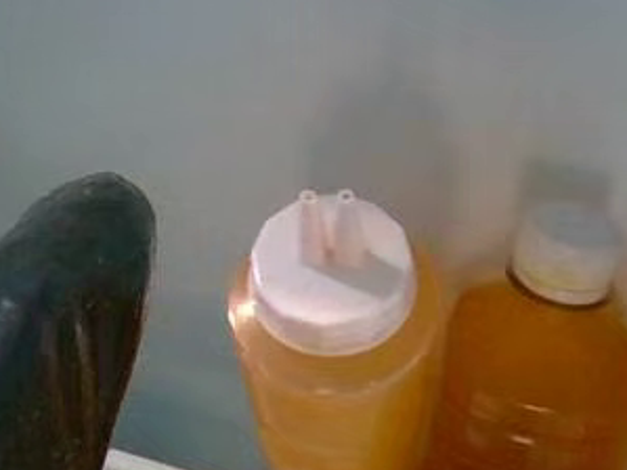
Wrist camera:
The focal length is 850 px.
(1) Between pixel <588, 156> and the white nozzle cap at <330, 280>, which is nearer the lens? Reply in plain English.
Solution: Between the white nozzle cap at <330, 280> and pixel <588, 156>, the one that comes first in depth is the white nozzle cap at <330, 280>.
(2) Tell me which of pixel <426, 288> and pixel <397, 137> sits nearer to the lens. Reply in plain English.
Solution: Comparing pixel <426, 288> and pixel <397, 137>, the smaller distance from the camera belongs to pixel <426, 288>.
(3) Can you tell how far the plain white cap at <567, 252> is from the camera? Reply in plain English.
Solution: The camera sees the plain white cap at <567, 252> at a depth of 0.217 metres.
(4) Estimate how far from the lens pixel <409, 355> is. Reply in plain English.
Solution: From where the picture was taken, pixel <409, 355> is about 0.211 metres away.
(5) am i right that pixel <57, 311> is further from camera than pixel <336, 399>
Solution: no
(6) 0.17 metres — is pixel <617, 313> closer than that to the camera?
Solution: no
